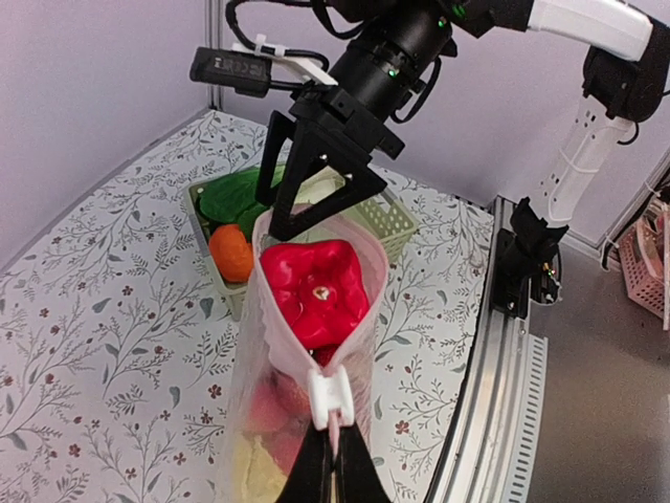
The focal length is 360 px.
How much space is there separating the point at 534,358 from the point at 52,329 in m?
0.708

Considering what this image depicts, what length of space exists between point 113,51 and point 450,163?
720 mm

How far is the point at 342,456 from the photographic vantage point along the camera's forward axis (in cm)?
7.1

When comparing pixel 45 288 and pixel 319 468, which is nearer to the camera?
pixel 319 468

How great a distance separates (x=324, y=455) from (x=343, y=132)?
17.7cm

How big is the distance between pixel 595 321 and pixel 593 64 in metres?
0.453

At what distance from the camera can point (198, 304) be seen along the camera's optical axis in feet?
1.508

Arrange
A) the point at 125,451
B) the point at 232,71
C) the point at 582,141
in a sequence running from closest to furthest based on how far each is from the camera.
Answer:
the point at 232,71
the point at 125,451
the point at 582,141

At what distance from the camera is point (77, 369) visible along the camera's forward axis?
363 millimetres

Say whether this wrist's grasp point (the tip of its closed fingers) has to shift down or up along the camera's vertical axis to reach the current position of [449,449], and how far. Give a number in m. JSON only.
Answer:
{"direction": "down", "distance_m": 0.194}

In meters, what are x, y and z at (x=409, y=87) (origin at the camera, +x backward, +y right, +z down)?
(-0.237, 0.057, -0.115)

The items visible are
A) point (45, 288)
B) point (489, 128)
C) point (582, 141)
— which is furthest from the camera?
point (489, 128)

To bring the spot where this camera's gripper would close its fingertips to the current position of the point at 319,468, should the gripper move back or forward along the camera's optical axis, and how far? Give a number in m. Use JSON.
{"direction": "back", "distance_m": 0.027}

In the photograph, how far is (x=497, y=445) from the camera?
1.231ft

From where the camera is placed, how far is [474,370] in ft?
1.467

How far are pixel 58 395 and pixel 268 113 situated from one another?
2.402 feet

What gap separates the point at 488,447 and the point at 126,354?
18.76 inches

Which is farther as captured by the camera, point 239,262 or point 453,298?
point 453,298

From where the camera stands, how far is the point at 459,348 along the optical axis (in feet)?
1.540

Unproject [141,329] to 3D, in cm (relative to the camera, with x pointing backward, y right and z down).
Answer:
(-42.0, -25.1, 11.0)

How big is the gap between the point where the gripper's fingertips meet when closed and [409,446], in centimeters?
34.5

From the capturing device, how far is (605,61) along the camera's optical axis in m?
0.291

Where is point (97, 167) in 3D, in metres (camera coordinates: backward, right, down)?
(-0.593, -0.463, -0.158)

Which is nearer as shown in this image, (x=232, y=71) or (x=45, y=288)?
(x=232, y=71)

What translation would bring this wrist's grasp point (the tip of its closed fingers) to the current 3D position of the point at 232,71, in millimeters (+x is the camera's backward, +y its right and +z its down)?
(-104, -61, -160)

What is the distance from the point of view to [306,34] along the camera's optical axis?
65.8 centimetres

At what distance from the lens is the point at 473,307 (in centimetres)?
52.0
